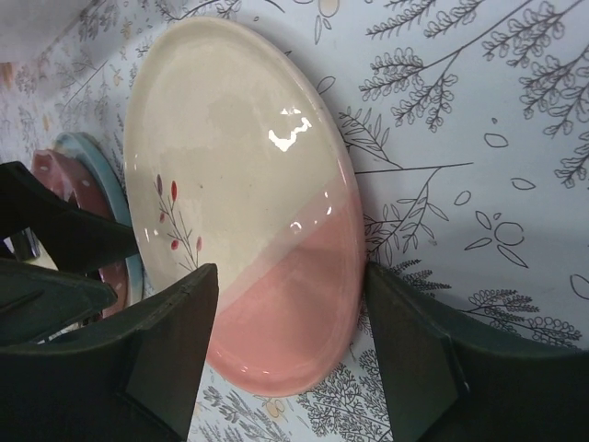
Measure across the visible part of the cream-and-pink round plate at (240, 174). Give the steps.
True size ≈ 19.5 cm
Edge pixels: (209, 18), (281, 395)
Apparent size = √((281 − 209)² + (395 − 18)²) = 384 px
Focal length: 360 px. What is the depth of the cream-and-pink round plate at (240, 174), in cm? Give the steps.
Depth = focal length × true size ÷ apparent size = 360 × 19.5 ÷ 384 = 18.3 cm
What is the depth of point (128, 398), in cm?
7.0
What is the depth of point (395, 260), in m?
0.143
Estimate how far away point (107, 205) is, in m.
0.322
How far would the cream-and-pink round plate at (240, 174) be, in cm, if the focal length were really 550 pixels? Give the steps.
Depth = focal length × true size ÷ apparent size = 550 × 19.5 ÷ 384 = 27.9 cm
